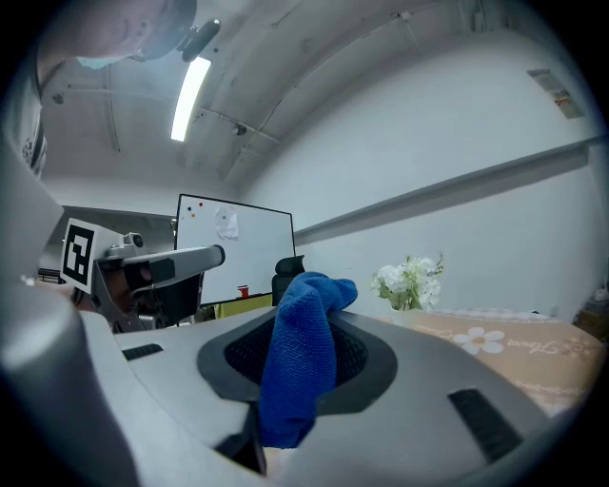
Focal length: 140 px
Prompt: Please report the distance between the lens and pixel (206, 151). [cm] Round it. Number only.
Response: 215

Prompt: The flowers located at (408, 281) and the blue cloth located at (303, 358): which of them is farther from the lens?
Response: flowers

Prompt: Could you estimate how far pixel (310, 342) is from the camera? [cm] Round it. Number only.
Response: 7

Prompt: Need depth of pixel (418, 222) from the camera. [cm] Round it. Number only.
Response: 92

